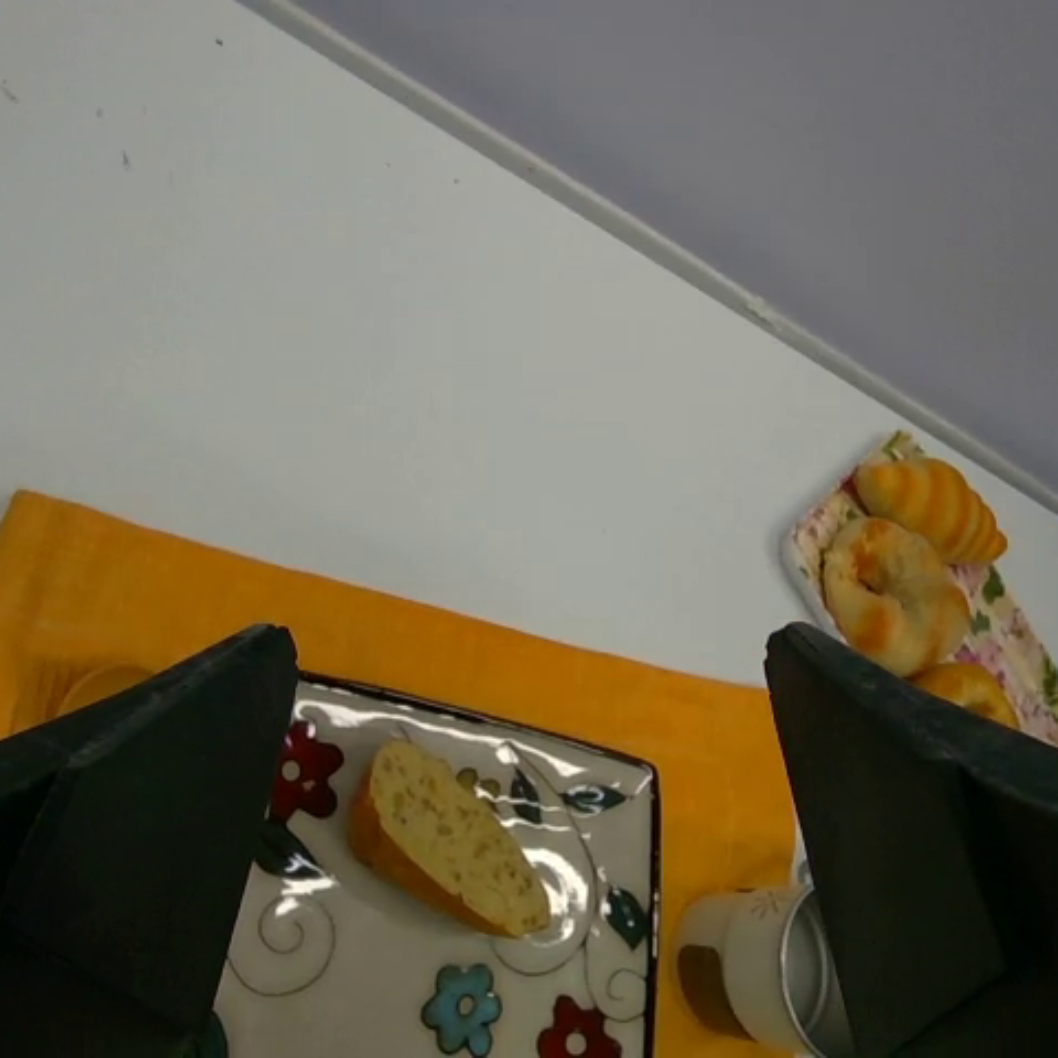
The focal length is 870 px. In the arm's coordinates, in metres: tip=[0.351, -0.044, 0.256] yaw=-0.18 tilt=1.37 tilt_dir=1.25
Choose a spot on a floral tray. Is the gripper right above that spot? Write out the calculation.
Floral tray: pixel (344, 968)
Where the gripper would land: (210, 804)
Gap right in the image ~ 0.059 m
Gap up in the image ~ -0.057 m
Image right, in the arm's axes = (cos(yaw), sin(yaw)) = (cos(-0.18), sin(-0.18)) = (0.984, -0.179)
Image up, in the arm's axes = (-sin(yaw), cos(yaw)) = (0.179, 0.984)
Move = gap right * image right + gap up * image up = 0.059 * (0.984, -0.179) + (-0.057) * (0.179, 0.984) = (0.048, -0.067) m
Goal = tip + move = (0.351, -0.044) + (0.048, -0.067) = (0.399, -0.111) m
Distance to move = sqrt(0.048**2 + (-0.067)**2) = 0.082 m
Lined up (within 0.02 m)? 0.082 >= 0.02, so no
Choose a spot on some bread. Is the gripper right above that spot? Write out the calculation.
Bread: pixel (422, 832)
Where the gripper would land: (210, 804)
Gap right in the image ~ 0.073 m
Gap up in the image ~ -0.009 m
Image right, in the arm's axes = (cos(yaw), sin(yaw)) = (cos(-0.18), sin(-0.18)) = (0.984, -0.179)
Image up, in the arm's axes = (-sin(yaw), cos(yaw)) = (0.179, 0.984)
Move = gap right * image right + gap up * image up = 0.073 * (0.984, -0.179) + (-0.009) * (0.179, 0.984) = (0.070, -0.022) m
Goal = tip + move = (0.351, -0.044) + (0.070, -0.022) = (0.421, -0.066) m
Distance to move = sqrt(0.070**2 + (-0.022)**2) = 0.073 m
Lined up (within 0.02 m)? 0.073 >= 0.02, so no
